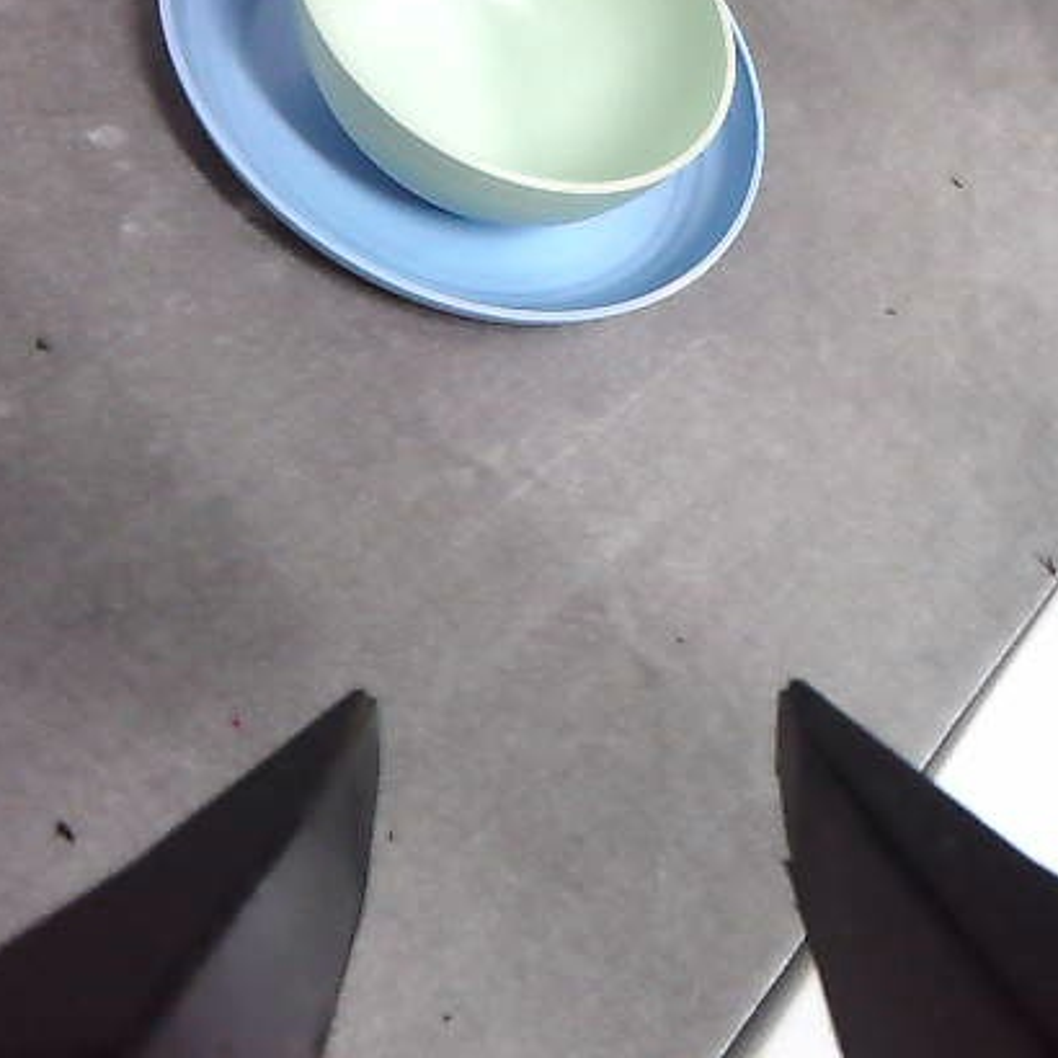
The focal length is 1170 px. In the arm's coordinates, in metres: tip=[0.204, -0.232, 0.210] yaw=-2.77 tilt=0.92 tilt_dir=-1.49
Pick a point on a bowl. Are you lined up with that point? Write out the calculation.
Bowl: pixel (509, 14)
Spot straight below the gripper: (316, 933)
Gap right in the picture ≈ 0.033 m
Gap up in the picture ≈ 0.297 m
Picture right, in the arm's axes = (cos(yaw), sin(yaw)) = (cos(-2.77), sin(-2.77)) = (-0.932, -0.363)
Picture up, in the arm's axes = (-sin(yaw), cos(yaw)) = (0.363, -0.932)
Move = gap right · picture right + gap up · picture up = 0.033 · (-0.932, -0.363) + 0.297 · (0.363, -0.932) = (0.077, -0.289) m
New position = tip + move = (0.204, -0.232) + (0.077, -0.289) = (0.281, -0.521) m
Length of the move = √(0.077² + (-0.289)²) = 0.299 m
Lined up (within 0.02 m)? 0.299 ≥ 0.02, so no
